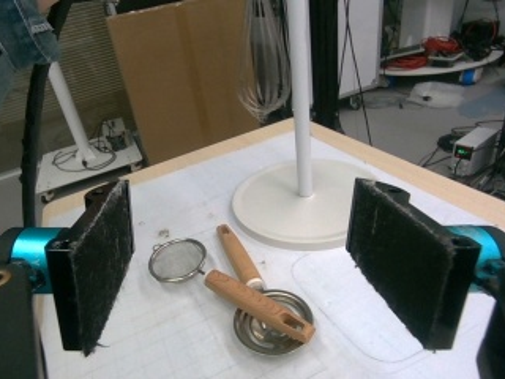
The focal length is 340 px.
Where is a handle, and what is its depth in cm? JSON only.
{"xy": [253, 302], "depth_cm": 31.9}
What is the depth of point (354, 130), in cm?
218.9
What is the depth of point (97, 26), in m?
2.401
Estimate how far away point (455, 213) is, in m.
0.404
